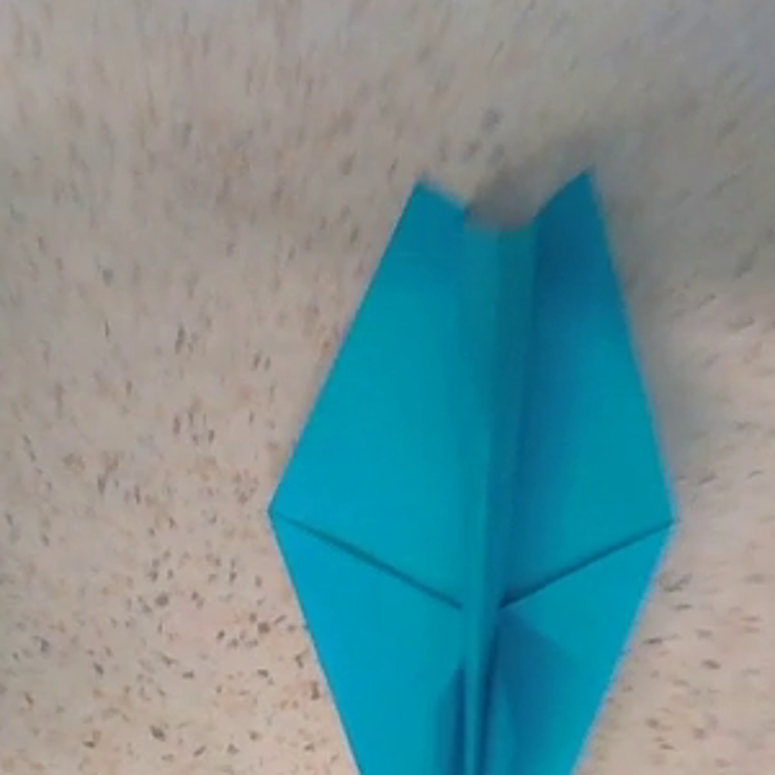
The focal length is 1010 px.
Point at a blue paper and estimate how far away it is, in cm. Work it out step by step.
Pixel: (475, 503)
Edge pixels: (273, 499), (624, 640)
Apparent size = √((624 - 273)² + (640 - 499)²) = 378 px
Real size ≈ 9.0 cm
Depth = focal length · real size / apparent size = 1010 · 9.0 / 378 = 24.0 cm
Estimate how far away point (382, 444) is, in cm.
24.9
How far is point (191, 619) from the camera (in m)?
0.268
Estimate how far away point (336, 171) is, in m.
0.265
